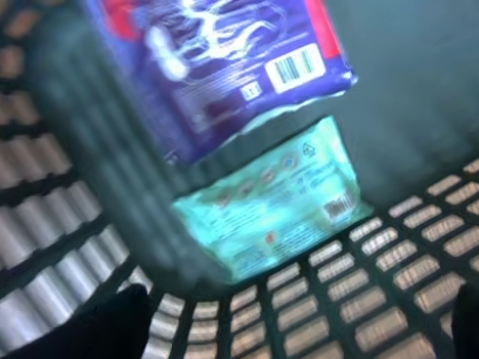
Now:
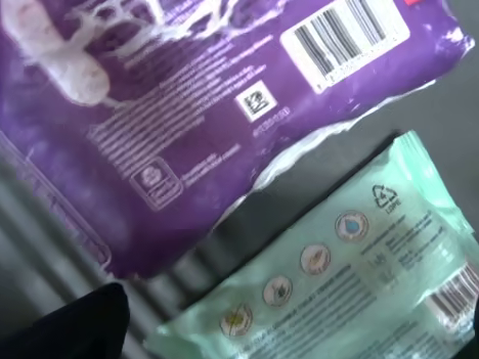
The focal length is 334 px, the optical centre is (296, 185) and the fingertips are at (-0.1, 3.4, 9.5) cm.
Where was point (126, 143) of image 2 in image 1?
[188, 101]
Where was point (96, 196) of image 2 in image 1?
[170, 122]
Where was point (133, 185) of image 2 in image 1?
[187, 120]
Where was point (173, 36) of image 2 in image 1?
[218, 56]
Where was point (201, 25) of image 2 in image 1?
[232, 54]
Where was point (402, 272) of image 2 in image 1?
[310, 190]
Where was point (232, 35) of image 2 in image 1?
[243, 59]
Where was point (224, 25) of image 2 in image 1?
[240, 54]
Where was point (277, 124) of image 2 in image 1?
[258, 103]
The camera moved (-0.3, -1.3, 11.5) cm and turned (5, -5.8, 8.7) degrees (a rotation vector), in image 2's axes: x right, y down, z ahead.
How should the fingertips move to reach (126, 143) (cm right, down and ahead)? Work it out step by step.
Same point in image 1: (188, 101)
Lens distortion: small
With the camera's turn undone = (188, 101) rotated by (-5, 5.8, -8.7) degrees = (217, 147)
Shift in x = 217 - 126 = 91 px
Pixels from centre = 217 - 296 = -79 px
Depth = (focal length * move right - pixels from centre * move ahead) / shift = (334 * (-0.3) - (-79) * 11.5) / 91 = (-100.2 - (-908.5)) / 91 = 808.3 / 91 = 8.9 cm
Right of the camera = (x - centre x) * depth / focal length = (126 - 296) * 8.9 / 334 = -4.5 cm
Down from the camera = (y - centre y) * depth / focal length = (143 - 185) * 8.9 / 334 = -1.1 cm
From the fingertips = (right, down, depth) - fingertips = (-4.5, -1.1, 8.9) - (-0.1, 3.4, 9.5) = (-4.4, -4.5, -0.6) cm
Would closing now pinch that exact spot? no
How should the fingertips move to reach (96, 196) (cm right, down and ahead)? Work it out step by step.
Same point in image 1: (170, 122)
Lens distortion: small
With the camera's turn undone = (170, 122) rotated by (-5, 5.8, -8.7) degrees = (203, 170)
Shift in x = 203 - 96 = 107 px
Pixels from centre = 203 - 296 = -93 px
Depth = (focal length * move right - pixels from centre * move ahead) / shift = (334 * (-0.3) - (-93) * 11.5) / 107 = (-100.2 - (-1069.5)) / 107 = 969.3 / 107 = 9.1 cm
Right of the camera = (x - centre x) * depth / focal length = (96 - 296) * 9.1 / 334 = -5.4 cm
Down from the camera = (y - centre y) * depth / focal length = (196 - 185) * 9.1 / 334 = 0.3 cm
From the fingertips = (right, down, depth) - fingertips = (-5.4, 0.3, 9.1) - (-0.1, 3.4, 9.5) = (-5.3, -3.1, -0.4) cm
Would closing now pinch that exact spot? no
